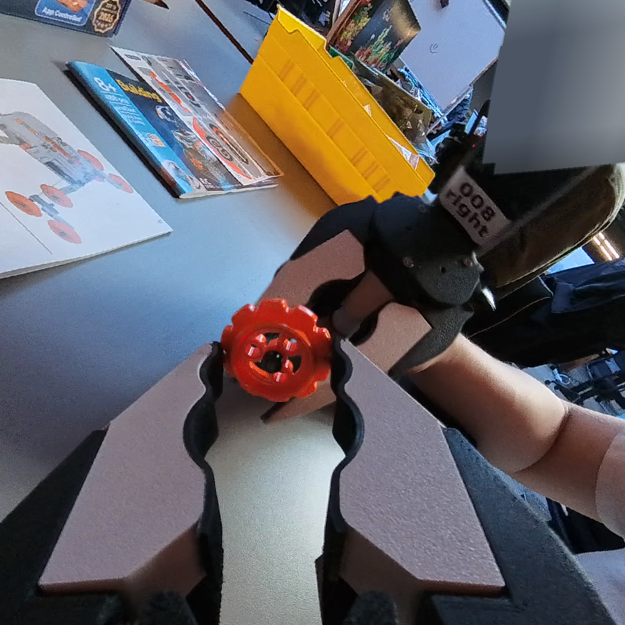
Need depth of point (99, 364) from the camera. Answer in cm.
Roughly 17.9 centimetres from the viewpoint.

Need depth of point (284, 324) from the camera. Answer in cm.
Maybe 13.4 centimetres.

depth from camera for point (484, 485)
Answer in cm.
The depth is 7.7 centimetres.

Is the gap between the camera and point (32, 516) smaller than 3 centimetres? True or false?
False

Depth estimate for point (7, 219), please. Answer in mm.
Roughly 191 millimetres.

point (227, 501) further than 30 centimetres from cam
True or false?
False

